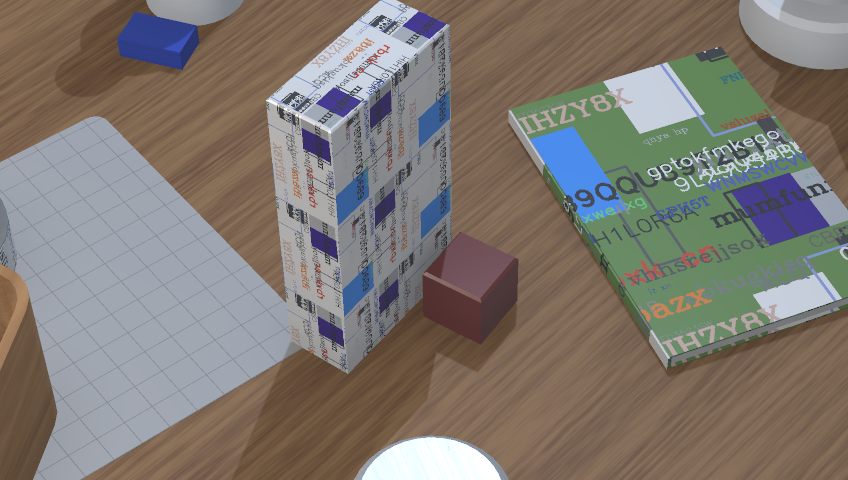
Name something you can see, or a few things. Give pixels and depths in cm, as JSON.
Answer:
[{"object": "box", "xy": [363, 179], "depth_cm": 90.5}, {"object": "cube", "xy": [470, 287], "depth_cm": 97.6}]

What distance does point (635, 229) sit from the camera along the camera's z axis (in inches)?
40.75

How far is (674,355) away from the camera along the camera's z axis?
3.205 ft

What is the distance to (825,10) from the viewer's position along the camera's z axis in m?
1.11

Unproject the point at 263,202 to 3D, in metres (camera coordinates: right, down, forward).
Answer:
(-0.087, -0.020, 1.066)

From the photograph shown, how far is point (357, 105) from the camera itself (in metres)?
0.87

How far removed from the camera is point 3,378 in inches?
34.81

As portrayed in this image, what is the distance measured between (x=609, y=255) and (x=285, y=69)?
0.773ft

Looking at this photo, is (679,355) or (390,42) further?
(679,355)

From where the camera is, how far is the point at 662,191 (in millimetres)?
1054

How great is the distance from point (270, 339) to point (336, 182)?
5.65 inches

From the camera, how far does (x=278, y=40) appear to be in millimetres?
1156

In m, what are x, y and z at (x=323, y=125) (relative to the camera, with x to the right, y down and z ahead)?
(-0.044, -0.050, 0.864)

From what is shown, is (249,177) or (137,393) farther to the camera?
(249,177)

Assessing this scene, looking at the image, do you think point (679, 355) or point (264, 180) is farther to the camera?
point (264, 180)

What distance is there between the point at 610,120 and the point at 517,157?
0.183ft

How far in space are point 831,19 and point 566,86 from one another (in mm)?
153

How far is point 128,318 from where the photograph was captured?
1011mm
